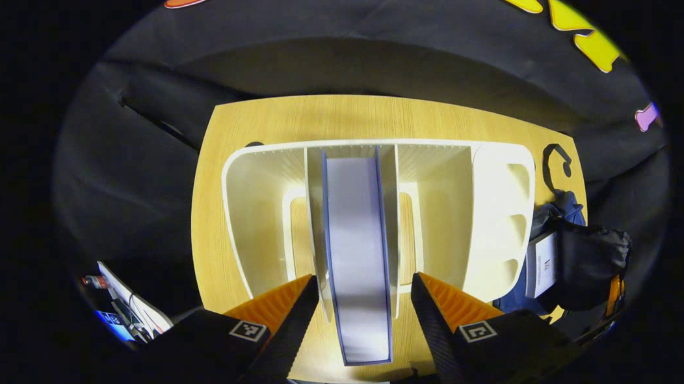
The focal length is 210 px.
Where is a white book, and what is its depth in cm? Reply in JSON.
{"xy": [355, 219], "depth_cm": 12.0}
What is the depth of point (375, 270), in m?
0.116
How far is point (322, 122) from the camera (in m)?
0.372
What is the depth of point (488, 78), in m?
0.278
